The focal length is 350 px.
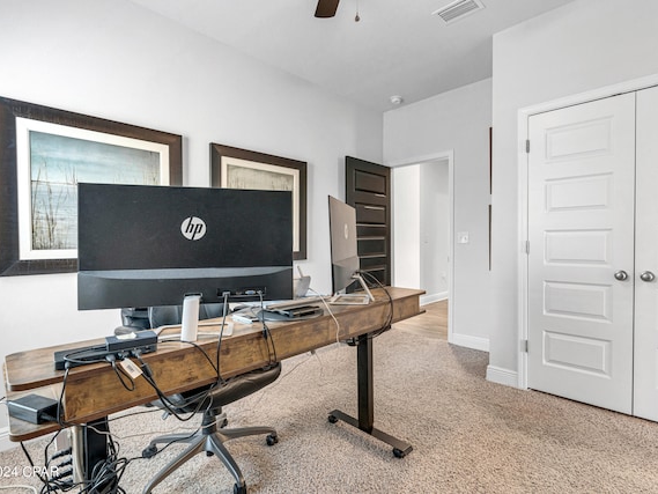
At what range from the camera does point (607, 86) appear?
7.05ft

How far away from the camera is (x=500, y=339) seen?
2683 millimetres

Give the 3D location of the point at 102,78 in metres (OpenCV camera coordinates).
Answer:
(-1.43, -1.07, 2.28)

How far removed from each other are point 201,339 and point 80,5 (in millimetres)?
2321

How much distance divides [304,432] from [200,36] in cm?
291

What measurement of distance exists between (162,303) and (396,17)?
2.49 meters

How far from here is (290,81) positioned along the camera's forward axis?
338 cm

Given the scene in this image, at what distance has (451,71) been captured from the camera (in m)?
3.24

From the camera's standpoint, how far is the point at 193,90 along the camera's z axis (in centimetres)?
272

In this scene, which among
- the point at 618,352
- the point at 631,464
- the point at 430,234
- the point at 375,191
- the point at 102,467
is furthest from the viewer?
the point at 430,234

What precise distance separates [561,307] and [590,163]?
3.25ft

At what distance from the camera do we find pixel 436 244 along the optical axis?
6392 millimetres

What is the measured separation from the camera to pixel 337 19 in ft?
8.21

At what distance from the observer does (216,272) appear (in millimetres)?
1126

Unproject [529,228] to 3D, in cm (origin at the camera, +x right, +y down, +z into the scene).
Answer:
(149, -14, 251)

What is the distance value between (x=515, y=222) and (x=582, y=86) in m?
0.99

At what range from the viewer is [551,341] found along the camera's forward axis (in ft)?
7.94

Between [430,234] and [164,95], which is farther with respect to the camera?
[430,234]

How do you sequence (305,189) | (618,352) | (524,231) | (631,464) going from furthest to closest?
1. (305,189)
2. (524,231)
3. (618,352)
4. (631,464)

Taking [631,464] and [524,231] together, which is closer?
[631,464]

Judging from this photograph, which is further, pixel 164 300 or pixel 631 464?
pixel 631 464

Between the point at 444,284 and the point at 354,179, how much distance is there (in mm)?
3552

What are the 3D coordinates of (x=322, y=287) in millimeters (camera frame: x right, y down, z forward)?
(-64, 420, 3607)
